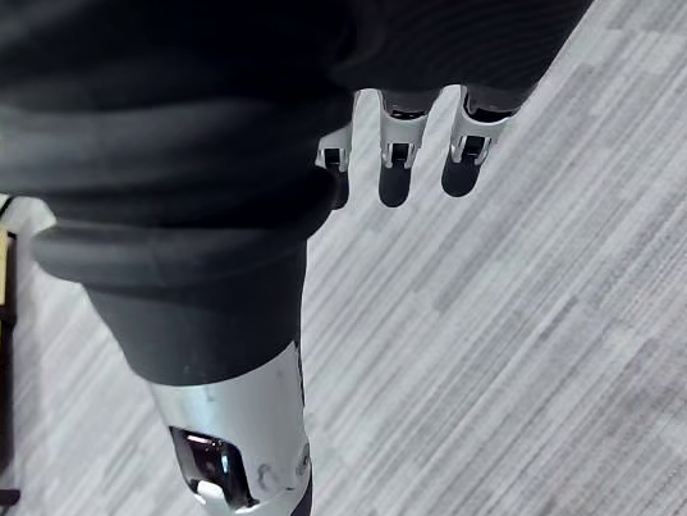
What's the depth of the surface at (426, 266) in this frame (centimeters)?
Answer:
That's 79.0 cm.
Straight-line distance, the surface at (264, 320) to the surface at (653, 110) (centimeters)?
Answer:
They're about 87.8 cm apart.
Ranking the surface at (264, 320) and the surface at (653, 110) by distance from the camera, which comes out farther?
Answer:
Probably the surface at (653, 110).
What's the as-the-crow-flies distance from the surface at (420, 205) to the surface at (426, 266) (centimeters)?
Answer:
Just about 16.0 cm.
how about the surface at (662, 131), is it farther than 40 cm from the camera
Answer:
Yep
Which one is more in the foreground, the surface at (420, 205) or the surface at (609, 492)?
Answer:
Pretty sure it's the surface at (609, 492).
